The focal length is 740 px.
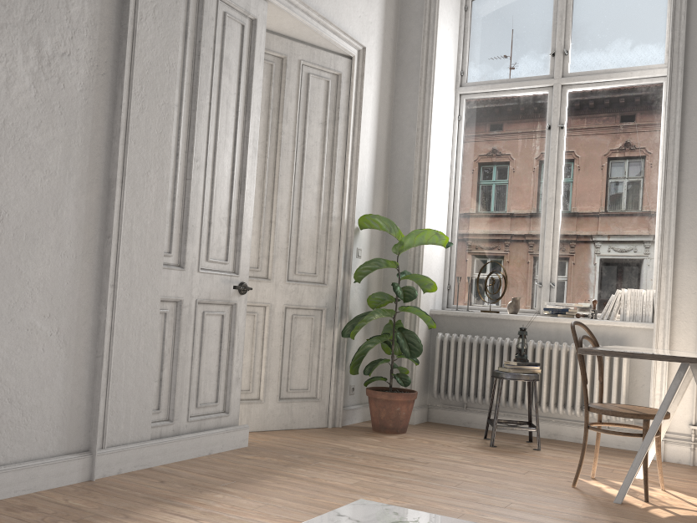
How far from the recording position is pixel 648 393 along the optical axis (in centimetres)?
537

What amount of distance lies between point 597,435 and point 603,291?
1813mm

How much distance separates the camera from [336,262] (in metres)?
5.59

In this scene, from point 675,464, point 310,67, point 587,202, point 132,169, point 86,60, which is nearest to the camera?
point 86,60

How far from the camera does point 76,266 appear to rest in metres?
3.48

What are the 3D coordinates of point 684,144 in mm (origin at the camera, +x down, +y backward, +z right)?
(-814, -5152, 2335)

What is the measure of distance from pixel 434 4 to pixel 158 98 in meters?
3.11

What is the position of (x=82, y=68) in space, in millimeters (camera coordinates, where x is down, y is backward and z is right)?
(-896, -3494, -1239)

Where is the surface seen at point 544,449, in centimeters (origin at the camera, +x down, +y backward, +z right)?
(133, -516, 138)

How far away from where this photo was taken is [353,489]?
3687 mm

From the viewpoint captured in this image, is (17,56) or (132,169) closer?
(17,56)

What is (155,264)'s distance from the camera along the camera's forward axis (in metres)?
3.93

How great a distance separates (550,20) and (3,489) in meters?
5.32

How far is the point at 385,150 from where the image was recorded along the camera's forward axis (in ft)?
20.4

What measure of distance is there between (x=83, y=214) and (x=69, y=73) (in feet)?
2.10

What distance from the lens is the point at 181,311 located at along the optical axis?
4.13 m

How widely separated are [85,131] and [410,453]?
2.75 meters

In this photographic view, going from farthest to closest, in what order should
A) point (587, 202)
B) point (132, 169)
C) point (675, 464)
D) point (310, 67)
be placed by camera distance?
point (587, 202) > point (310, 67) > point (675, 464) > point (132, 169)

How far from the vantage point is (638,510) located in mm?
3627

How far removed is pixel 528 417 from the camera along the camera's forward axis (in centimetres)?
547

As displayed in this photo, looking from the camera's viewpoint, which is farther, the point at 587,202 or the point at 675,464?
the point at 587,202

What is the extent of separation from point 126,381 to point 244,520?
1112 mm

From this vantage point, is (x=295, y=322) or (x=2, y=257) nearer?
(x=2, y=257)
